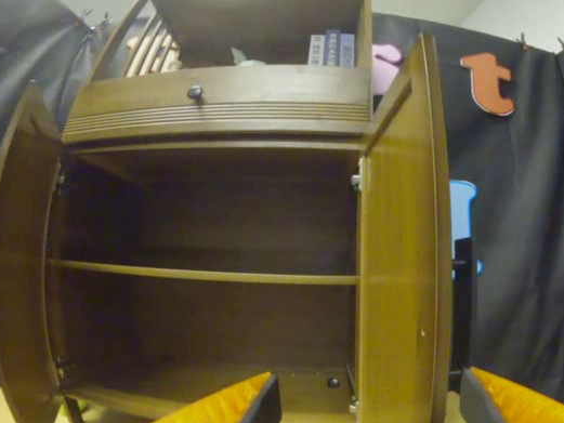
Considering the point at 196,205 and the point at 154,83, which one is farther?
the point at 196,205

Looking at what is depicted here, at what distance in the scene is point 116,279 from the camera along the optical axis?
0.67 meters

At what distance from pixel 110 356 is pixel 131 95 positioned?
54.5 cm

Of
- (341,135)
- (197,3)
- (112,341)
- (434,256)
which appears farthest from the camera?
(197,3)

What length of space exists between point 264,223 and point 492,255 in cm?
59.4

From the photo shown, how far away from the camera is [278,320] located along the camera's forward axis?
2.429 feet

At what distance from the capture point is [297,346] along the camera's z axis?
733mm

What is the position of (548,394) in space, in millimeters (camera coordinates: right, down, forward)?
(757, 628, 671)

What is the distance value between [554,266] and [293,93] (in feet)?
2.76

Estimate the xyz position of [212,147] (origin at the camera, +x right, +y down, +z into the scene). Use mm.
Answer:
(-109, -109, 518)

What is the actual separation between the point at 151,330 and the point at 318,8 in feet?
3.18

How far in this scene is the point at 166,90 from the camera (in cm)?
53.7

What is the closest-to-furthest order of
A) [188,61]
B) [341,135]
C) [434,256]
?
1. [434,256]
2. [341,135]
3. [188,61]

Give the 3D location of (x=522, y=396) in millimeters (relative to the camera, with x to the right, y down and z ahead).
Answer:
(90, 83, 94)

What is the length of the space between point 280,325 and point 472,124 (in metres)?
0.80

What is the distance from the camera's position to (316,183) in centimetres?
73.6

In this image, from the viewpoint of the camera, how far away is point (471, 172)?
84.3 centimetres

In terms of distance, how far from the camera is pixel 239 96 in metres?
0.53

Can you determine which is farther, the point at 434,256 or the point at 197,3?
the point at 197,3

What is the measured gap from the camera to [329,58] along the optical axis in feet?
2.41

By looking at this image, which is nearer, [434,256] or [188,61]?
[434,256]

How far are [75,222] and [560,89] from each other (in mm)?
1404

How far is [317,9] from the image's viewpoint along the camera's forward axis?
30.04 inches
